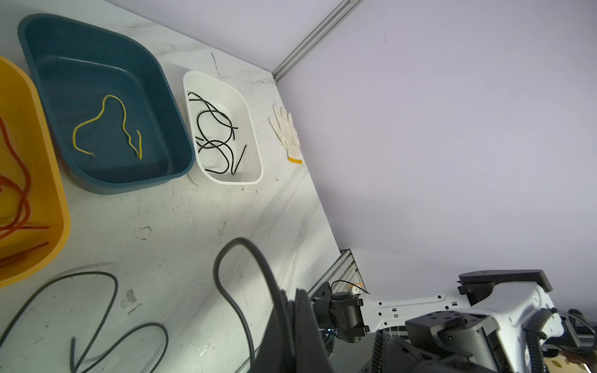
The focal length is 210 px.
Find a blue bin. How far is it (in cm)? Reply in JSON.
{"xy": [85, 62], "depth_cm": 34.6}
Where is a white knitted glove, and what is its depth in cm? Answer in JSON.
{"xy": [283, 125], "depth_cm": 75.4}
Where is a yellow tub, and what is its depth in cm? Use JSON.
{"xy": [46, 196], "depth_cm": 25.0}
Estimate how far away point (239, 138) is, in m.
0.552
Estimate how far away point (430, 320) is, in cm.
22.3
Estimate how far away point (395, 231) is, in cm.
71.3
